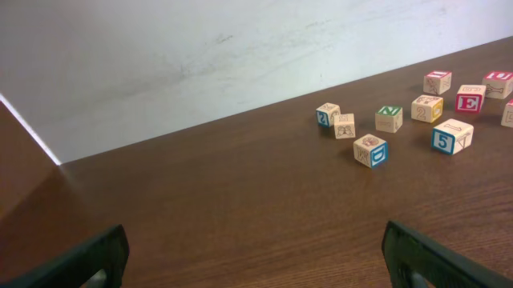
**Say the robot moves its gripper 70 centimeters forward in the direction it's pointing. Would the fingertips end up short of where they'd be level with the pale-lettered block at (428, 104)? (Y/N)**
N

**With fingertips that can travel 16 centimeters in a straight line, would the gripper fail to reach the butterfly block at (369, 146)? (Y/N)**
Y

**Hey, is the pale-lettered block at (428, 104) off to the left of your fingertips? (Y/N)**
N

